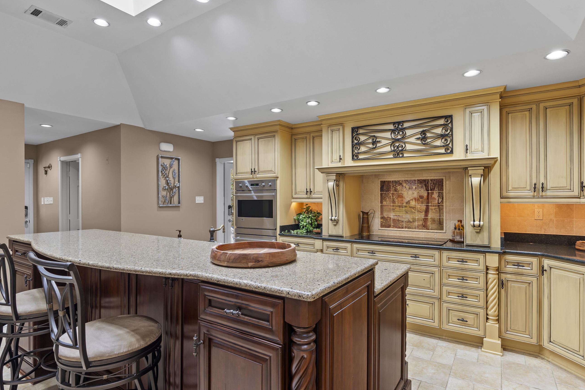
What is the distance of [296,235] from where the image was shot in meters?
4.12

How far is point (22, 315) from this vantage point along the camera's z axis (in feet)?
6.50

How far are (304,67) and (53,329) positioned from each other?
2632 millimetres

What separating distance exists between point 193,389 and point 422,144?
293 centimetres

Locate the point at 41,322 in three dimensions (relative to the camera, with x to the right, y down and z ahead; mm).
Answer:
(-1926, 985, 2501)

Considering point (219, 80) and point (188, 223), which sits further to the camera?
point (188, 223)

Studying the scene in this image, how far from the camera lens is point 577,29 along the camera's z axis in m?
1.87

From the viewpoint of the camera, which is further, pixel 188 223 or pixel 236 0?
pixel 188 223

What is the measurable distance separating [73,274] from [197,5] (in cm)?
237

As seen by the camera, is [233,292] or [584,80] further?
[584,80]

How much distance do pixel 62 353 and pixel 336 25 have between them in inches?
107

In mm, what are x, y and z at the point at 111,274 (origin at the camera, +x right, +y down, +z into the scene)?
(-1218, 541, 2173)

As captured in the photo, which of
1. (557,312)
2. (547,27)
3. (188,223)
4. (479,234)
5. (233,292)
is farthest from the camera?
(188,223)

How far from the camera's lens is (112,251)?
2014 mm

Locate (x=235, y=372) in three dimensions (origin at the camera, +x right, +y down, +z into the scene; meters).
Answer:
(-0.23, 0.72, 1.26)

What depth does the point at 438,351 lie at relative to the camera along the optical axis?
2881mm

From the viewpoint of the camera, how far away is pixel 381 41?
242cm

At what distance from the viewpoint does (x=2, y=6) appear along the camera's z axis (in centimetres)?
285

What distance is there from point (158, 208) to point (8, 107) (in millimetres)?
2220

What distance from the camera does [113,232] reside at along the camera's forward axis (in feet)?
10.6

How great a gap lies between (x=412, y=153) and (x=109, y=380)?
3273 mm

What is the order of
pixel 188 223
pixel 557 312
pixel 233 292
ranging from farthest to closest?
pixel 188 223 → pixel 557 312 → pixel 233 292

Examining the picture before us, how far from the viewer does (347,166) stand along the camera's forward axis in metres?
3.69
